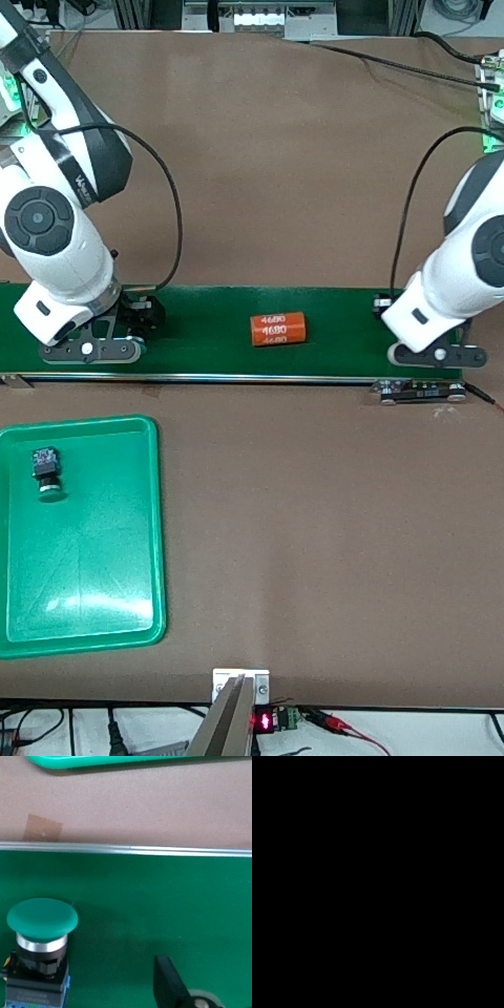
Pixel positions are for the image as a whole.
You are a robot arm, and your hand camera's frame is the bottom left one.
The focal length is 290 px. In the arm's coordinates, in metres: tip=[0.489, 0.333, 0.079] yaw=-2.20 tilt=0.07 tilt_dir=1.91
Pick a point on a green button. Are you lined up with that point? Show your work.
Green button: at (41, 921)
Going straight down, the gripper lands at: (75, 949)
Offset right in the picture ≈ -0.016 m
Offset up in the picture ≈ 0.027 m
Picture right, in the arm's axes = (cos(yaw), sin(yaw)) = (cos(-2.20), sin(-2.20)) = (-0.589, -0.808)
Picture up, in the arm's axes = (-sin(yaw), cos(yaw)) = (0.808, -0.589)
Move = offset right × picture right + offset up × picture up = -0.016 × (-0.589, -0.808) + 0.027 × (0.808, -0.589) = (0.031, -0.003) m
New position = tip + move = (0.489, 0.333) + (0.031, -0.003) = (0.520, 0.330) m
Length of the move = √(0.031² + (-0.003)²) = 0.031 m
Lined up (within 0.02 m)? 0.031 ≥ 0.02, so no
